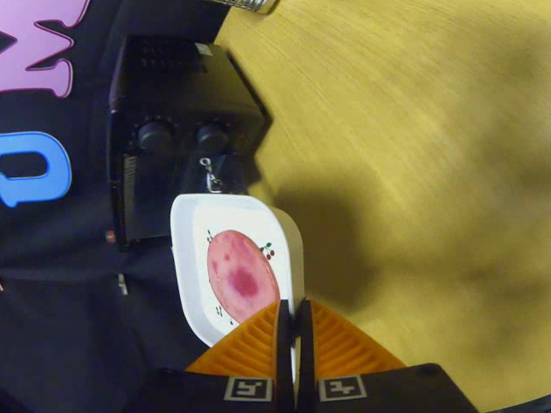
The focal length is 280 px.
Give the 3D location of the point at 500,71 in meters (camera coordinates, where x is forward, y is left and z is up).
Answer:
(0.126, -0.156, 0.106)

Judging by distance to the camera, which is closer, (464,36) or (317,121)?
(464,36)

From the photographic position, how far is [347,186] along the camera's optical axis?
0.263 meters

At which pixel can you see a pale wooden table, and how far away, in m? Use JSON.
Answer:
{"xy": [470, 124], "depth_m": 0.159}

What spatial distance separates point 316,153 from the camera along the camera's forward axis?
0.939ft

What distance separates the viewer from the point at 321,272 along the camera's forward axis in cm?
31.6

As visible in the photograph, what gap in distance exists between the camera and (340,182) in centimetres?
26.9

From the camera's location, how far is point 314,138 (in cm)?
28.4

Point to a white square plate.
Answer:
[197, 227]

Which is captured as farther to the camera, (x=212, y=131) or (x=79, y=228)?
(x=79, y=228)

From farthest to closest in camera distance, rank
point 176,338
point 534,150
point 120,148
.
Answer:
1. point 176,338
2. point 120,148
3. point 534,150

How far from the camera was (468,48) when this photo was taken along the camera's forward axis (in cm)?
13.6

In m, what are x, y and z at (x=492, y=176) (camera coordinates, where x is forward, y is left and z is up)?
(0.156, -0.153, 0.021)

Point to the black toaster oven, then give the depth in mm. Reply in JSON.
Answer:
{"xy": [176, 92], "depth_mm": 270}

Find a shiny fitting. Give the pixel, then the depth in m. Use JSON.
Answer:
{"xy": [212, 177], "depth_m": 0.338}

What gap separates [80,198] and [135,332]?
1.868 feet

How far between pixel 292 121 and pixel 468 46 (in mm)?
208

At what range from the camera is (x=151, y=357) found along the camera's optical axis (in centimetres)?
77.4

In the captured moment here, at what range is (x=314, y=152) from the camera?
11.36 inches

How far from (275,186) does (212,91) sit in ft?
0.507

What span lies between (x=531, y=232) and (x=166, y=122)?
0.336 meters
